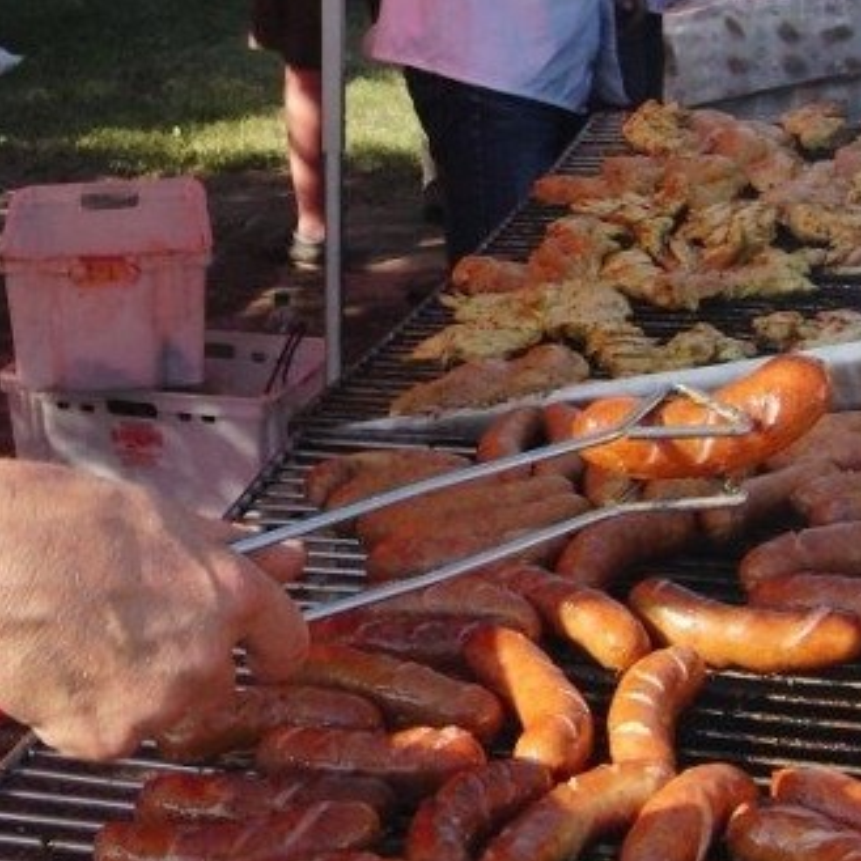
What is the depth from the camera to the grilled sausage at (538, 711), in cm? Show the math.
Edges: (499, 626), (570, 775)
Real size across the view ≈ 18.3 cm
Apparent size = √((570 - 499)² + (775 - 626)²) = 165 px
Focal length ≈ 2070 px
Distance from the camera = focal length · real size / apparent size = 2070 · 18.3 / 165 = 229.6 cm
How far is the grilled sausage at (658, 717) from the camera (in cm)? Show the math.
Edges: (673, 646), (631, 765)
Real size across the view ≈ 13.7 cm
Apparent size = √((673 - 631)² + (765 - 646)²) = 126 px
Distance from the camera = focal length · real size / apparent size = 2070 · 13.7 / 126 = 225.1 cm
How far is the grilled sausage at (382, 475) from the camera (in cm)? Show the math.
Edges: (308, 505), (460, 454)
Real size across the view ≈ 22.7 cm
Apparent size = √((460 - 308)² + (505 - 454)²) = 160 px
Distance from the camera = focal length · real size / apparent size = 2070 · 22.7 / 160 = 293.7 cm
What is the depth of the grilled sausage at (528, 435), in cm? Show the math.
Edges: (475, 445), (569, 412)
Real size across the view ≈ 14.1 cm
Apparent size = √((569 - 475)² + (445 - 412)²) = 100 px
Distance from the camera = focal length · real size / apparent size = 2070 · 14.1 / 100 = 291.9 cm
